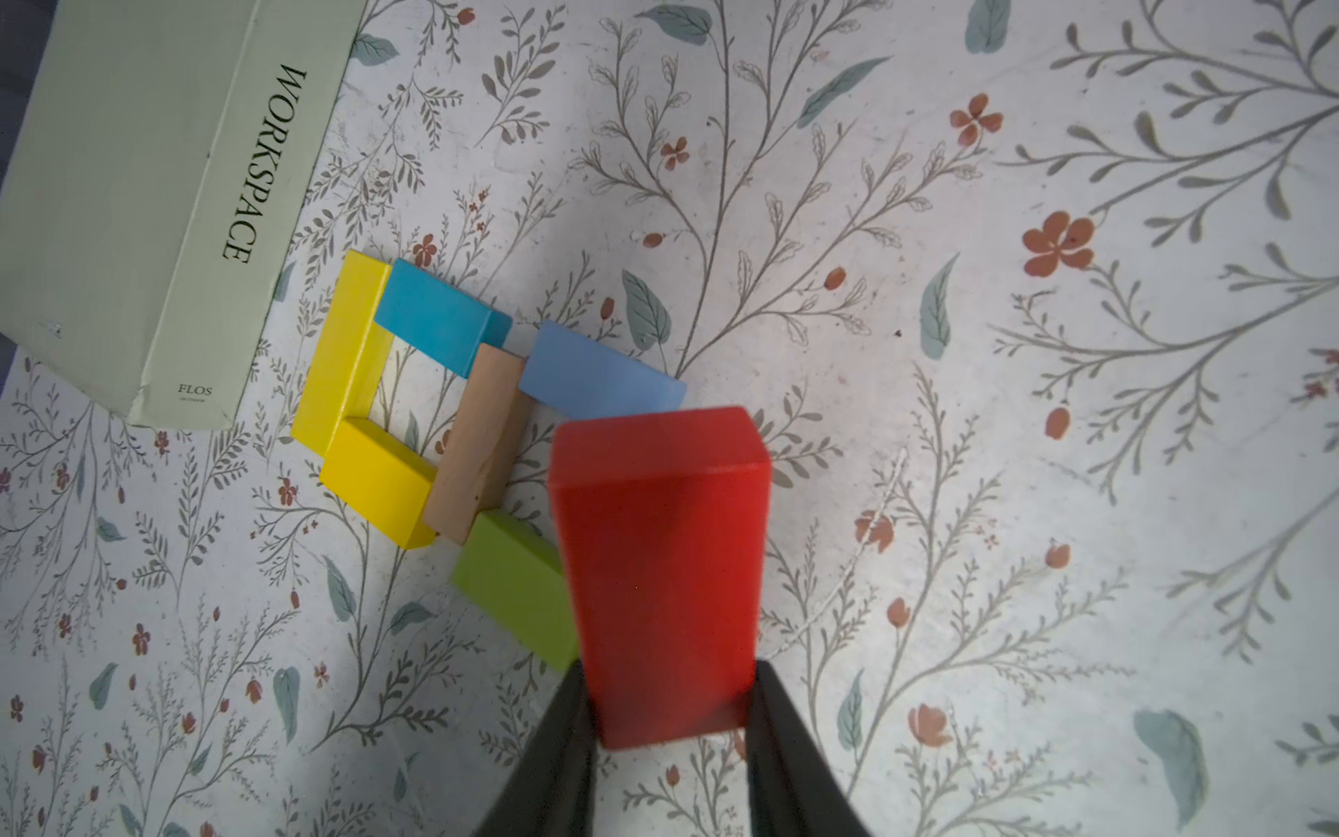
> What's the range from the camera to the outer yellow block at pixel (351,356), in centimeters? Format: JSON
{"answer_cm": 21.4}
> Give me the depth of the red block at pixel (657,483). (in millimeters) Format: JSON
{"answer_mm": 66}
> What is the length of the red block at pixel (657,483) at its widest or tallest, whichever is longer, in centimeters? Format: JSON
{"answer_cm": 5.9}
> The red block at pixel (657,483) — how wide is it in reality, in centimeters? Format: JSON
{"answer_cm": 3.0}
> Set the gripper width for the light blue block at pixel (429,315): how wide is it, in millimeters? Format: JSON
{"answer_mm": 29}
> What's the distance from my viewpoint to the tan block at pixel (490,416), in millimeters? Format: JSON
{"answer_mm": 188}
